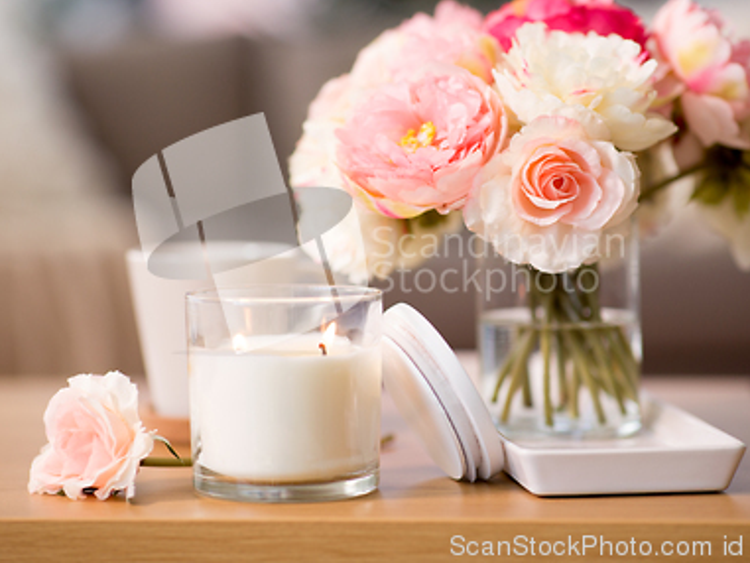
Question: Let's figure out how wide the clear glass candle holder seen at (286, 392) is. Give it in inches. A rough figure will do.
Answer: 4 in

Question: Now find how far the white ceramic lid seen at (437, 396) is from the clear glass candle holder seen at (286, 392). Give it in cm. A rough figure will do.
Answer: 8 cm

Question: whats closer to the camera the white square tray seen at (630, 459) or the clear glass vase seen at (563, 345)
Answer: the white square tray

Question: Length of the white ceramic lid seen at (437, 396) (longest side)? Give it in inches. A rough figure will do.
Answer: 4 in

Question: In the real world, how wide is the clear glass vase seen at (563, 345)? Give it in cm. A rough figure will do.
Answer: 9 cm

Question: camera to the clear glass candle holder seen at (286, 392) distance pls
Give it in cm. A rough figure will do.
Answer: 67 cm

